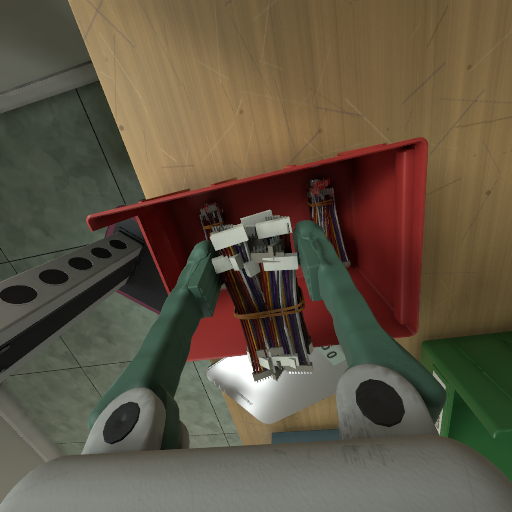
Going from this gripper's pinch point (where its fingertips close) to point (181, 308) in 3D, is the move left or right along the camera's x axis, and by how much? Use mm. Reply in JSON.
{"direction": "left", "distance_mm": 34}

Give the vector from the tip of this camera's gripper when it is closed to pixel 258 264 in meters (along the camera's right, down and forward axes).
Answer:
(0.000, 0.006, -0.014)

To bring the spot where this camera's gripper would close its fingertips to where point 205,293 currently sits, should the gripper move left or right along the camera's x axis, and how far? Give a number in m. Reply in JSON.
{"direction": "left", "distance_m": 0.026}

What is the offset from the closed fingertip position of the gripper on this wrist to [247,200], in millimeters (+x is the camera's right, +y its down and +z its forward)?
(-11, -66, 132)

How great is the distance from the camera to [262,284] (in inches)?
4.97

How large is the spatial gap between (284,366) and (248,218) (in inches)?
4.18

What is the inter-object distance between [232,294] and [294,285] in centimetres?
3.6

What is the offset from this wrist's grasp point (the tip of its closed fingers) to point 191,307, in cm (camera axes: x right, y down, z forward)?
(-3.1, 2.6, -3.3)

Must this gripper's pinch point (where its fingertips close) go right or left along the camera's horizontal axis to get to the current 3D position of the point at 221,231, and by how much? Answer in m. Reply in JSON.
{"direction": "left", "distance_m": 0.020}

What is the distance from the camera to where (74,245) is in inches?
45.29

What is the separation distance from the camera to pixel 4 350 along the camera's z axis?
431mm

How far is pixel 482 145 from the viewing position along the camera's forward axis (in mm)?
233

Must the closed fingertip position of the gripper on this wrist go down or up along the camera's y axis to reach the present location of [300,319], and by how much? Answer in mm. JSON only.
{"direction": "down", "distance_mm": 43}

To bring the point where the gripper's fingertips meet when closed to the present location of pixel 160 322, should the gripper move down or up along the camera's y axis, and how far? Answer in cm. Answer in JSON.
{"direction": "down", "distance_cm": 2.9}

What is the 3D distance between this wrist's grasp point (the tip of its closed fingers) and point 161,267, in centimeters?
15.0

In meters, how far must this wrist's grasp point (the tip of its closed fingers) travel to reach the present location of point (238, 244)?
0.022

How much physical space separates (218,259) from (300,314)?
0.064 m

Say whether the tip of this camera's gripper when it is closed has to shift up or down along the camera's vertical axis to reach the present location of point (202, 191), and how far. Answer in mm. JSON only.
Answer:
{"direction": "up", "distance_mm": 42}

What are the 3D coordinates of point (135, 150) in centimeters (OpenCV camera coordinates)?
(-14.2, -12.5, 25.9)

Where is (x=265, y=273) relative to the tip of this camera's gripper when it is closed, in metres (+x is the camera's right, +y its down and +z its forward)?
(0.004, 0.012, -0.013)
